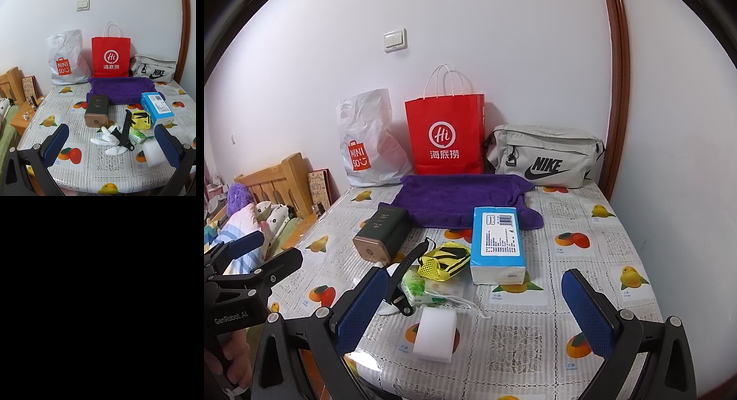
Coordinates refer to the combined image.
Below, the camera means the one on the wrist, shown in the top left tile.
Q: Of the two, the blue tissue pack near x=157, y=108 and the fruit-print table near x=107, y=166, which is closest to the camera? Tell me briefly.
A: the fruit-print table
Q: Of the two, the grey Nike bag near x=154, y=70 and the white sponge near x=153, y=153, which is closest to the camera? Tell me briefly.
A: the white sponge
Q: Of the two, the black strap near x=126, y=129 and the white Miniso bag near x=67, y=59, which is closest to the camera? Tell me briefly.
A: the black strap
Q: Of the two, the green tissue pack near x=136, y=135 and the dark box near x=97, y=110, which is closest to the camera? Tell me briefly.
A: the green tissue pack
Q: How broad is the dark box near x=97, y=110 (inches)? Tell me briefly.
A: I'd estimate 3.1 inches.
